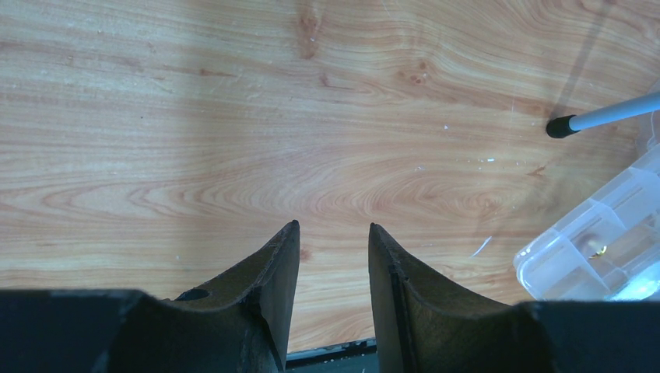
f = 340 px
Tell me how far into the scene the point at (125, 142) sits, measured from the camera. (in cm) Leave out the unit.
19.8
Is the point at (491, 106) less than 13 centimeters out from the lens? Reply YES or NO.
NO
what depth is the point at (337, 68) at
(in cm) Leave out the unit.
22.7
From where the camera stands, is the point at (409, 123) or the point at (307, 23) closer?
point at (307, 23)
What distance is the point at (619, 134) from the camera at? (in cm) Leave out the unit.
38.1
